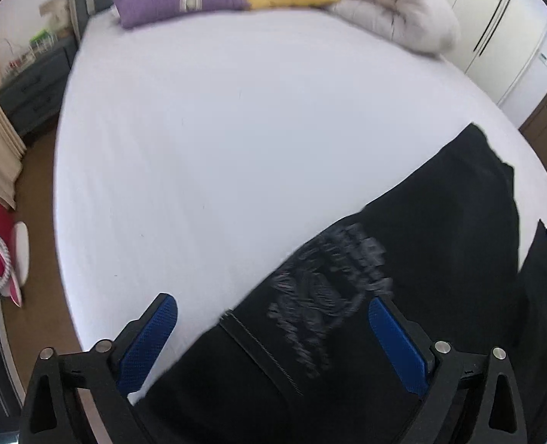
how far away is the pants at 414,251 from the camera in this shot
From where the picture was taken, the pants at 414,251 are about 0.171m away.
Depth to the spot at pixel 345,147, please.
Looking through the camera, the spot at pixel 345,147 is about 0.232m away.
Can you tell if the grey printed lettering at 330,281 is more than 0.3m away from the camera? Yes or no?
No.
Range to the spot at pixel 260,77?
The estimated depth of the spot at pixel 260,77 from the camera is 0.283m.
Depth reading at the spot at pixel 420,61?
The distance from the camera to the spot at pixel 420,61 comes out to 0.572m.
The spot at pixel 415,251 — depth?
From the lens, the spot at pixel 415,251 is about 0.171m away.
